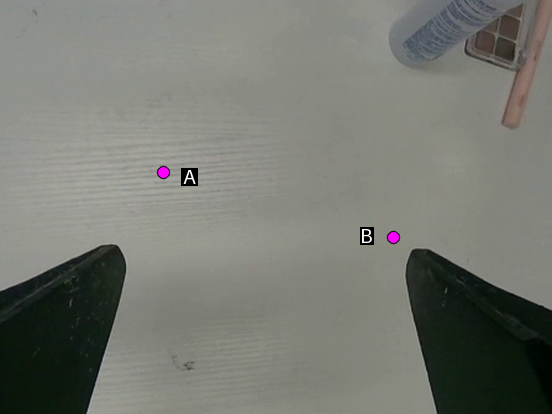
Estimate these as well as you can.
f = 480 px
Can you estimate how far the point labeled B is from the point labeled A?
18 cm.

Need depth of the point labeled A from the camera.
35 cm.

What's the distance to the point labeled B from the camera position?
38 cm.

